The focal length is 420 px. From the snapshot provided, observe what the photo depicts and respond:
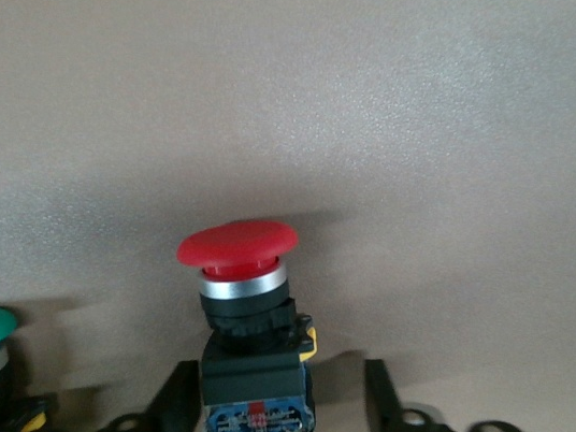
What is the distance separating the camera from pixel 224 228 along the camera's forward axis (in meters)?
0.152

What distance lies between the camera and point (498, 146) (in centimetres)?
15.1

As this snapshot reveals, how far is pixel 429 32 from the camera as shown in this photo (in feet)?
0.480

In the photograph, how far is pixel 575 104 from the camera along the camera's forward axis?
0.485 ft

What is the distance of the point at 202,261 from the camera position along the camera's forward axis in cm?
13.2

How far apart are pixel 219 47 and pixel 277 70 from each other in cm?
2.2

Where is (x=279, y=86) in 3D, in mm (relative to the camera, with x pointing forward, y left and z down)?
(150, 3, -46)

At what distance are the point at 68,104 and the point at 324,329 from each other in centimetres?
12.6

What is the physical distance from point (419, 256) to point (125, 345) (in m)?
0.120

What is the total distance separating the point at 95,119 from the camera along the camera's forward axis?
15.4 centimetres

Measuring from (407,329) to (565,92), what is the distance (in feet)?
0.348

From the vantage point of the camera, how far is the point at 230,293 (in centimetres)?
13.2

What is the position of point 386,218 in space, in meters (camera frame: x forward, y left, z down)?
(0.155, -0.037, 0.001)

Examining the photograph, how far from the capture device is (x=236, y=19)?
14.8cm

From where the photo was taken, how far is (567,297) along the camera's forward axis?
15.7 centimetres

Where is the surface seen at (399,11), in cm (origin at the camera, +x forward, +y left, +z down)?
(14.6, -3.9, -7.2)

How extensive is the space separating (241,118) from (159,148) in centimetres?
3.2
